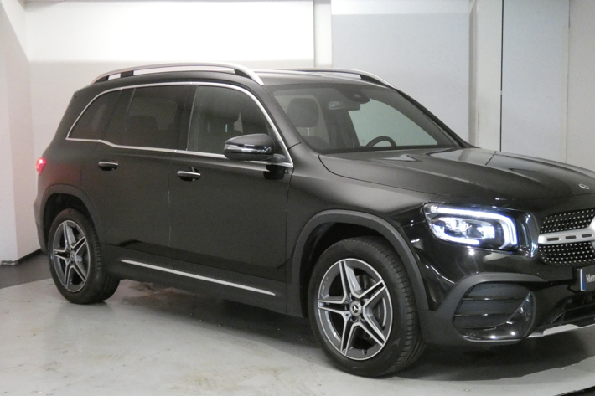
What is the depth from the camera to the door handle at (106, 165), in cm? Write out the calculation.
Edge pixels: (97, 165), (118, 166)
Actual span across the line of sight ≈ 13.9 cm
Apparent span = √((118 − 97)² + (166 − 165)²) = 21 px
Focal length ≈ 890 px
Distance from the camera = focal length × actual span ÷ apparent span = 890 × 13.9 ÷ 21 = 589.1 cm
